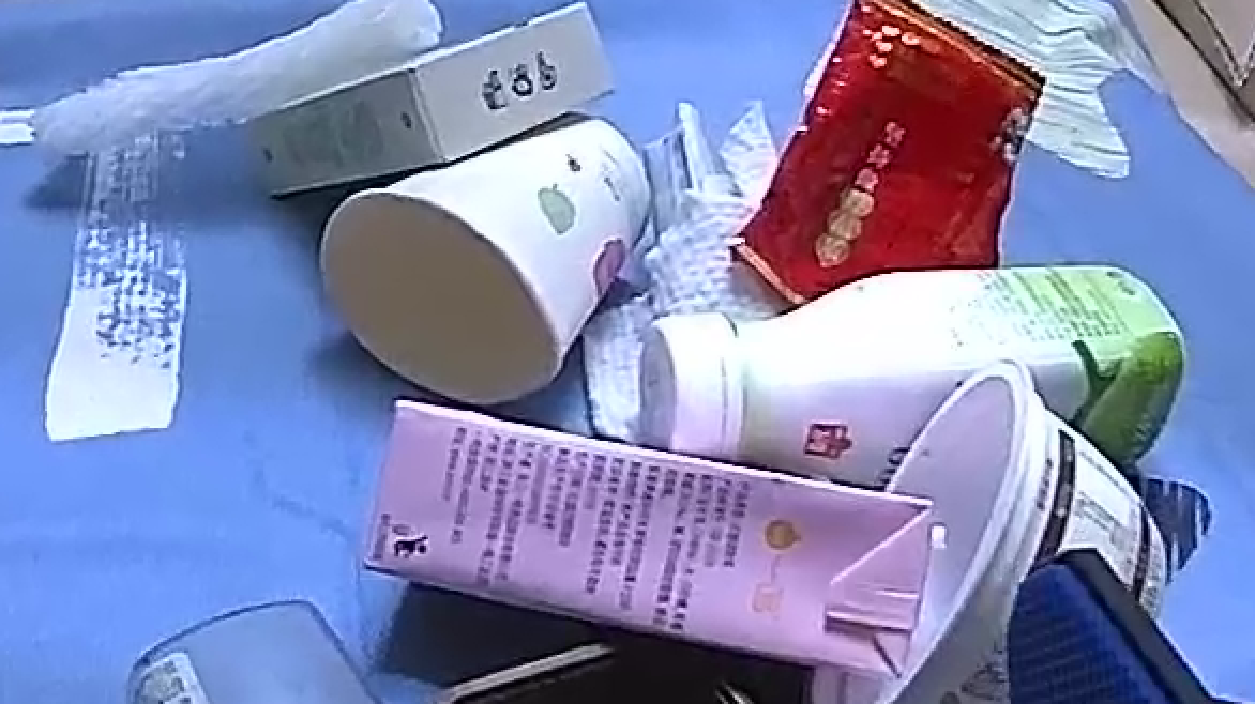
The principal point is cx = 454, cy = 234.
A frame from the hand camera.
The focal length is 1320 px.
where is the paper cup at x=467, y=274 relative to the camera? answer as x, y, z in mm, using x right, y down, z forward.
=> [5, 17, 362]
